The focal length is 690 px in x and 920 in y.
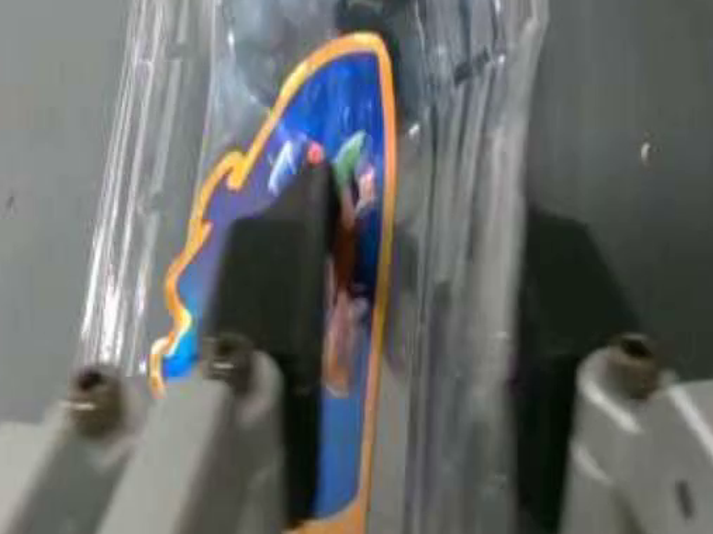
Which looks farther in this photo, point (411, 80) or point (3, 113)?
point (3, 113)

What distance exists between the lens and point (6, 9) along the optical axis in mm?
324

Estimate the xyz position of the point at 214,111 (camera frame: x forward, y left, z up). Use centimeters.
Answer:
(18.4, 3.9, 3.2)

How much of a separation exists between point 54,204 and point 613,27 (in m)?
0.197

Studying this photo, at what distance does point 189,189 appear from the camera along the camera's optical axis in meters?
0.182

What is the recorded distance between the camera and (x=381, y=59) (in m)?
0.137

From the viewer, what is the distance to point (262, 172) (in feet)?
0.503

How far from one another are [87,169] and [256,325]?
0.556ft

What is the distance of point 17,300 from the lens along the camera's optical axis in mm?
242

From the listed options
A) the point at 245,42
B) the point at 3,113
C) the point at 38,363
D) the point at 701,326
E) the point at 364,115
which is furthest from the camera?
the point at 3,113

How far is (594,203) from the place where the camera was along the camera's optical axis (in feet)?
0.421

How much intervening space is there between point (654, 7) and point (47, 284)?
0.199 meters

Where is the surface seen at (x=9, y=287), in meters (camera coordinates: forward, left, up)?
(0.249, 0.128, -0.005)

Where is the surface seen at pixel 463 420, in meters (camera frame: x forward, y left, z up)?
(0.120, -0.018, -0.020)

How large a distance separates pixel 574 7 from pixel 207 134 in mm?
98

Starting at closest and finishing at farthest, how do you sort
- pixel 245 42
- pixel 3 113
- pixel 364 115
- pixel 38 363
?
pixel 364 115
pixel 245 42
pixel 38 363
pixel 3 113

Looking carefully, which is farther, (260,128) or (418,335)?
(260,128)

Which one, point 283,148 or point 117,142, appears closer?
point 283,148

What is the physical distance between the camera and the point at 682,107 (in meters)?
0.123

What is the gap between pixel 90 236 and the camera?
0.741 ft

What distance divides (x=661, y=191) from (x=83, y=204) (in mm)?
187

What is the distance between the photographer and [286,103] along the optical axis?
15.7 centimetres

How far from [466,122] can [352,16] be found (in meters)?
0.040
